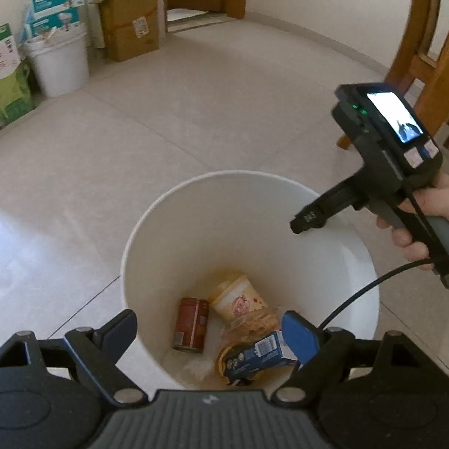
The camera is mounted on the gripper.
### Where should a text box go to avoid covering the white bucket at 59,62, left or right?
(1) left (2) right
(2)

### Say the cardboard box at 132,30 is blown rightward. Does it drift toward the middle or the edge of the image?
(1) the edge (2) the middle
(2)

